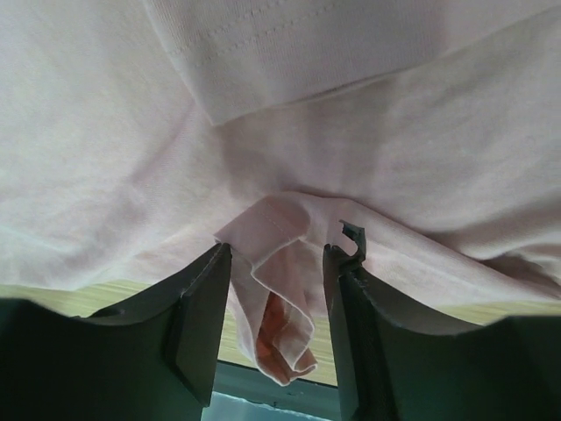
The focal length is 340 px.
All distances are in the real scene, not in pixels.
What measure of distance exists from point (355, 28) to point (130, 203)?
0.503ft

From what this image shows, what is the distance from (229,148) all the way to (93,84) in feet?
0.20

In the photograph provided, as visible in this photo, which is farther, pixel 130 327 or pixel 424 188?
pixel 424 188

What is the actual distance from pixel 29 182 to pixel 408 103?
0.703 feet

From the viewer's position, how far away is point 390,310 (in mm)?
79

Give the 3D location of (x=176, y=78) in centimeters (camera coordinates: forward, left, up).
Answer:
(13.0, 4.0, 5.0)

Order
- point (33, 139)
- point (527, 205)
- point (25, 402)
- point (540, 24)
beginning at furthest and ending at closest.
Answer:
point (33, 139)
point (527, 205)
point (540, 24)
point (25, 402)

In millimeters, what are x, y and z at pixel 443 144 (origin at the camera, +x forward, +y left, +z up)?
(124, -59, 24)

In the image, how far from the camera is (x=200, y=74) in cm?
11.0

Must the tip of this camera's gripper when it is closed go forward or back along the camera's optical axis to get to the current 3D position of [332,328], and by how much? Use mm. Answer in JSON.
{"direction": "back", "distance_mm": 24}

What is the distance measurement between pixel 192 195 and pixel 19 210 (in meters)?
0.14

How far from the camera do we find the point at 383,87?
114mm

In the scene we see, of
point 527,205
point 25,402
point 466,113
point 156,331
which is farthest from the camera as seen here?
point 527,205

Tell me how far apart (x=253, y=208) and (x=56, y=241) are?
0.18m

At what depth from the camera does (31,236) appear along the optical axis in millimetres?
254

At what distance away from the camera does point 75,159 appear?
178 mm

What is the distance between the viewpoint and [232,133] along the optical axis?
5.59 inches

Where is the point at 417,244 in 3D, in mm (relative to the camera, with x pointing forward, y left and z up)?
(154, -61, -15)

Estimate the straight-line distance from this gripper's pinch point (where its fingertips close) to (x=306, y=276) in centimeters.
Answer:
4.7

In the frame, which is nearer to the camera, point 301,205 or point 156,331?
point 156,331

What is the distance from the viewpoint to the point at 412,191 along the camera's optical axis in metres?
0.14

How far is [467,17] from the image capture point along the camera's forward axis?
92 millimetres

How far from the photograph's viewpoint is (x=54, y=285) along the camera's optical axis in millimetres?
298

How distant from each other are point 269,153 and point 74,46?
0.279 ft

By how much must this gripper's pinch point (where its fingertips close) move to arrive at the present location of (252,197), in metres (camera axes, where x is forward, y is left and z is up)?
(0.017, 0.012, 0.024)

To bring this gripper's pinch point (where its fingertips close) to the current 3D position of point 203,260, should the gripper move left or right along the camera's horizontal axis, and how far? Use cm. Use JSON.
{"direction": "left", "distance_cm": 2.5}

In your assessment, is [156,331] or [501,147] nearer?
[156,331]
